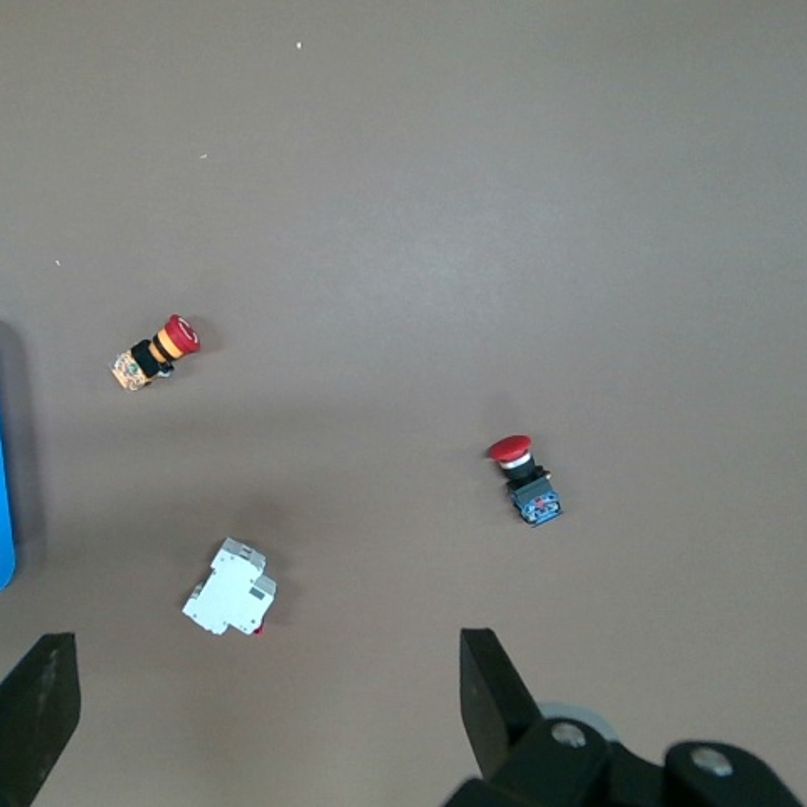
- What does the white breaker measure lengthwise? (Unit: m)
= 0.082
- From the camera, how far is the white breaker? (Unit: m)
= 0.596
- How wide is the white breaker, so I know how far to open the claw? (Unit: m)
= 0.059
